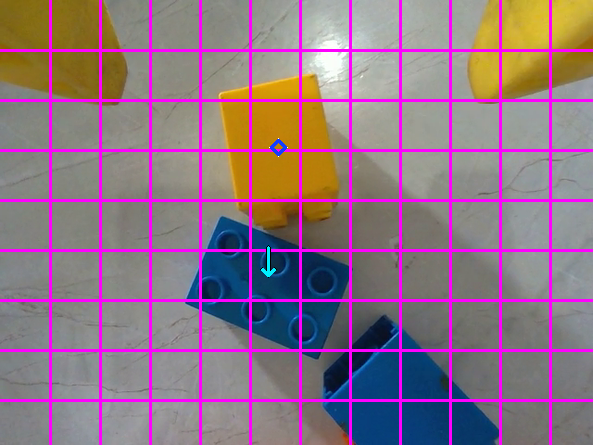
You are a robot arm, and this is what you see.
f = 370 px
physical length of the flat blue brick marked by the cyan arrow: 4.7 centimetres
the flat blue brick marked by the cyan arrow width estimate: 3.1 centimetres
